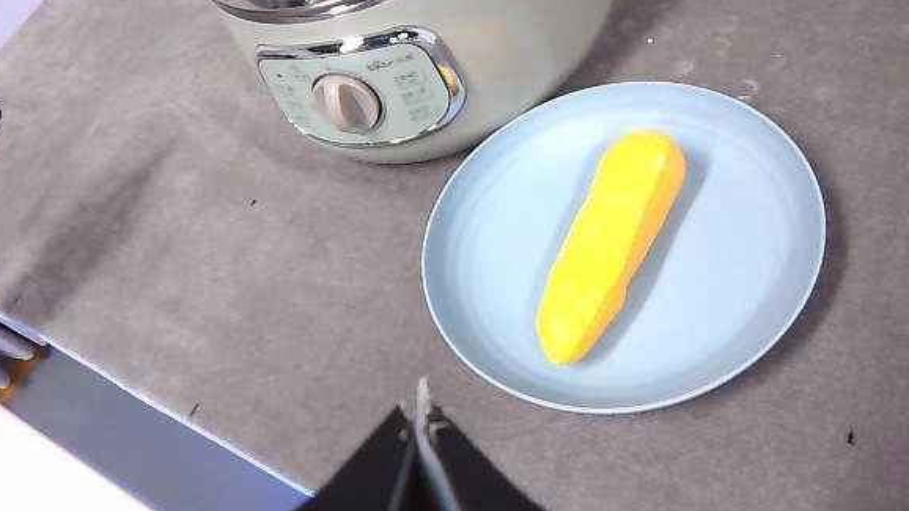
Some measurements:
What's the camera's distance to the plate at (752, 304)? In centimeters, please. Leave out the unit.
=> 34.0
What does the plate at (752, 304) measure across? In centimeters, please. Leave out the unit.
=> 20.0
